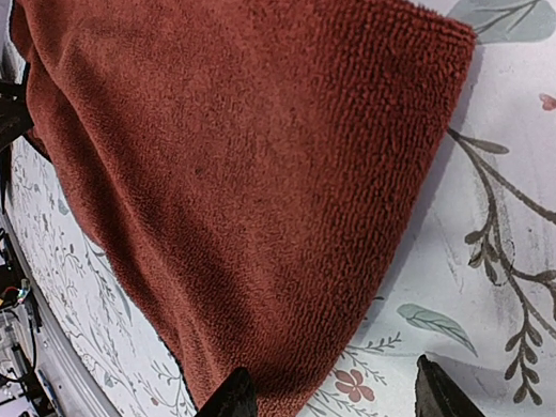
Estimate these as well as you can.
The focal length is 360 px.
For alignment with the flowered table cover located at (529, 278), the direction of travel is right.
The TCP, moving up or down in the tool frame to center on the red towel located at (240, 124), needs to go 6.3 cm up.
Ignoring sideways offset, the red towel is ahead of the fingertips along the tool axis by 3.5 cm.
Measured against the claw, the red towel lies left.
